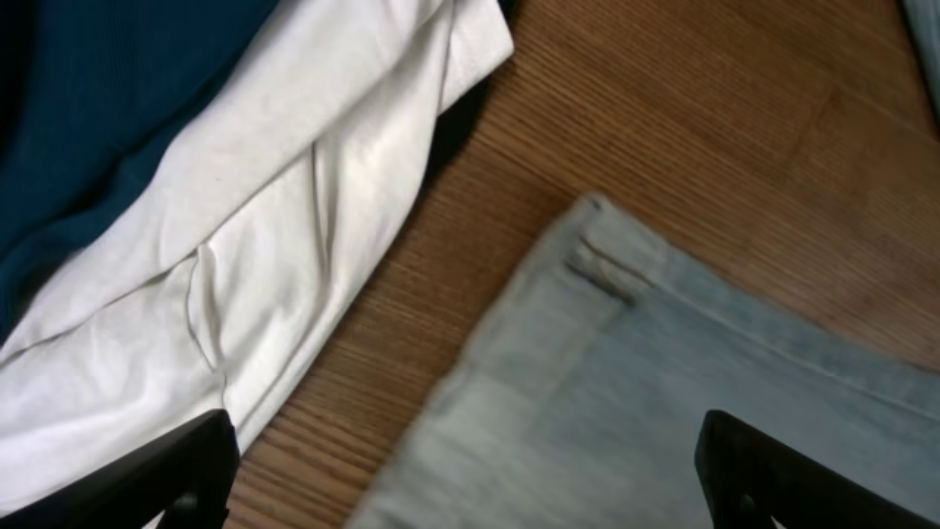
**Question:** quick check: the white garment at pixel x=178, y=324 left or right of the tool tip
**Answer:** left

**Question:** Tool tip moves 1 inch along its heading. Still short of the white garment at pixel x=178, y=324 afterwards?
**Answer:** yes

